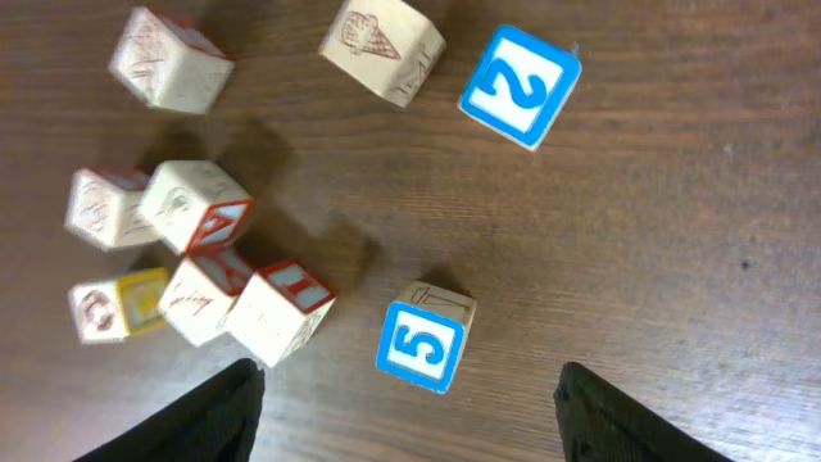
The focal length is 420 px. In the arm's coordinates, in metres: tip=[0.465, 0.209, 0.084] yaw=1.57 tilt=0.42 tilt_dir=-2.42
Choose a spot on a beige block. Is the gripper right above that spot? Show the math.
Beige block: at (382, 44)
Going straight down, the gripper lands at: (467, 285)
Gap right in the picture ≈ -0.027 m
Gap up in the picture ≈ 0.094 m
Picture right, in the arm's axes = (cos(yaw), sin(yaw)) = (cos(1.57), sin(1.57)) = (0.001, 1.000)
Picture up, in the arm's axes = (-sin(yaw), cos(yaw)) = (-1.000, 0.001)
Move = gap right · picture right + gap up · picture up = -0.027 · (0.001, 1.000) + 0.094 · (-1.000, 0.001) = (-0.094, -0.027) m
New position = tip + move = (0.465, 0.209) + (-0.094, -0.027) = (0.371, 0.182) m
Length of the move = √((-0.094)² + (-0.027)²) = 0.098 m
Lined up (within 0.02 m)? 0.098 ≥ 0.02, so no
